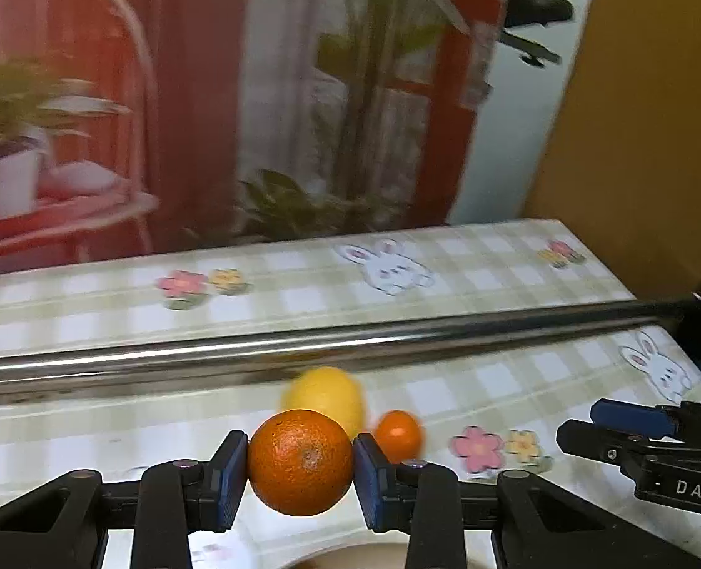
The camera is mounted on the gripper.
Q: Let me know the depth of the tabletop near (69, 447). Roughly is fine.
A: 248 mm, roughly.
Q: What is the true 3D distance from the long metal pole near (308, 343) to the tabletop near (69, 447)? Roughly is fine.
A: 180 mm or so.
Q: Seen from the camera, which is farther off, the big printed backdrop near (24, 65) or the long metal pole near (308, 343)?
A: The more distant is the big printed backdrop.
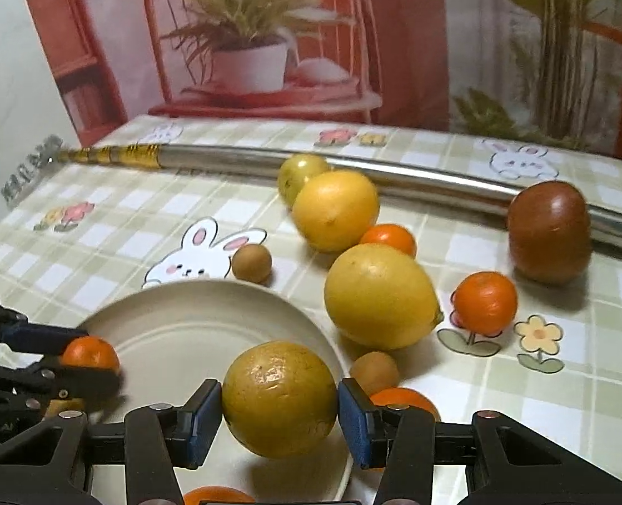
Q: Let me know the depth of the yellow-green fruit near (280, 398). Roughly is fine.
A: 125 mm, roughly.
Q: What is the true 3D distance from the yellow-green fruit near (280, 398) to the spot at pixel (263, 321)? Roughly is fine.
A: 109 mm or so.
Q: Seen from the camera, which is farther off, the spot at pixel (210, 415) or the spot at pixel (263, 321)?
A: The more distant is the spot at pixel (263, 321).
